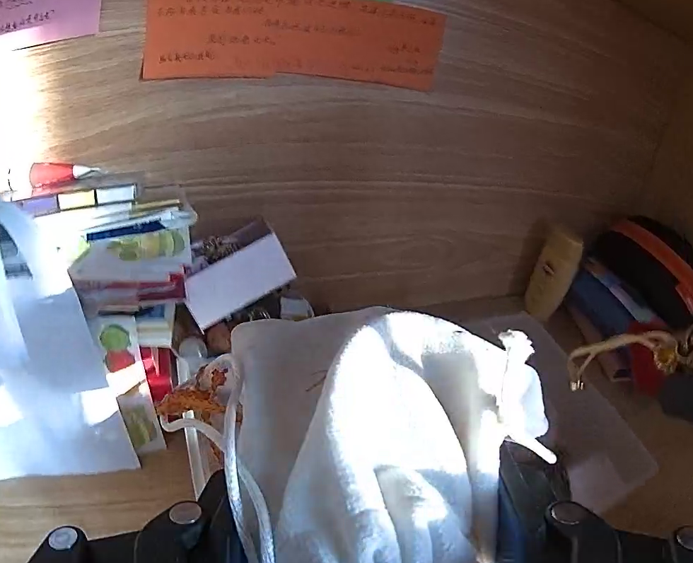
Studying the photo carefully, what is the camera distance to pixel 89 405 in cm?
21.3

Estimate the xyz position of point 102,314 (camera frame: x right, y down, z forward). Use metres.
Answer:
(-0.130, 0.015, 0.205)

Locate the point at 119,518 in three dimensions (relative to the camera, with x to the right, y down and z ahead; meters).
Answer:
(-0.147, 0.143, 0.217)

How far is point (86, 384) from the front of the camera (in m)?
0.20

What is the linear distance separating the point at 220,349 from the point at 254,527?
0.21 metres

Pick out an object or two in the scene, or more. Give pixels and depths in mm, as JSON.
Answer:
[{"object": "white drawstring bag", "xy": [392, 462], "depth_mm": 76}]

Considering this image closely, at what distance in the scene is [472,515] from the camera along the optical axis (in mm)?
75

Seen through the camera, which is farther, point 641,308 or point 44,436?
point 641,308

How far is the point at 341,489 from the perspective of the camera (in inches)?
2.75

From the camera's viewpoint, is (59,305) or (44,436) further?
(44,436)

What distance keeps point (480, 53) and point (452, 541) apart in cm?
33.9

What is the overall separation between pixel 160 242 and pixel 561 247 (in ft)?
1.19

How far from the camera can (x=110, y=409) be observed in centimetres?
22.2

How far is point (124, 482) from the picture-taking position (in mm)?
238

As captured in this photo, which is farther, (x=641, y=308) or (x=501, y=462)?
(x=641, y=308)

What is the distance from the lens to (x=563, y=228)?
1.341ft

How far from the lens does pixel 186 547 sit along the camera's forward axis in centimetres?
6.4

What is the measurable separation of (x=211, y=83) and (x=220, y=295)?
0.14 metres
